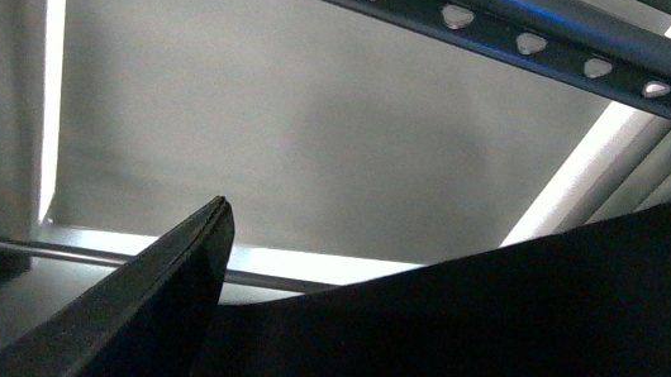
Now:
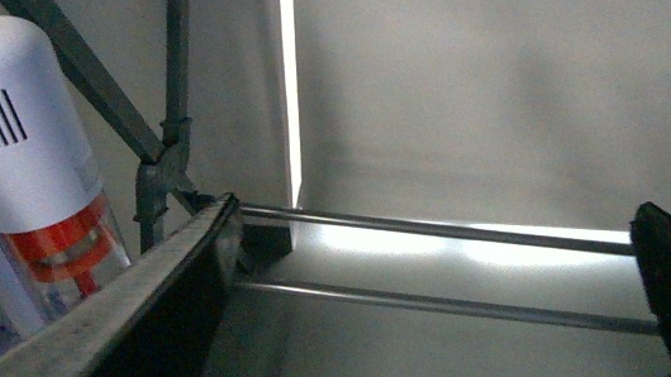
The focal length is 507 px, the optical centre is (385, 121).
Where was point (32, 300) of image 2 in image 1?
out of view
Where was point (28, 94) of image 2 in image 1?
out of view
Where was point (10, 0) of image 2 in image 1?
out of view
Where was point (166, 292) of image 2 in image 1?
on the gripper
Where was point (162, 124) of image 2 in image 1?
out of view
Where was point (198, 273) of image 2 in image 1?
on the gripper
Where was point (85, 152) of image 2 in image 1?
out of view
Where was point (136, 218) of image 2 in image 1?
out of view
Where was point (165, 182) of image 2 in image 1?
out of view
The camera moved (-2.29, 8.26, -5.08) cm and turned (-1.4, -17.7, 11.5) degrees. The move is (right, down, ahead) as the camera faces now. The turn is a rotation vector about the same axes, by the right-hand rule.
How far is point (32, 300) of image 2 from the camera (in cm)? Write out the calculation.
Match in image 1: out of view, so can't triangulate
Depth ≈ 52.1 cm
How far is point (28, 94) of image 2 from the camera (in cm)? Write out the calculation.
Match in image 1: out of view, so can't triangulate
Depth ≈ 41.2 cm
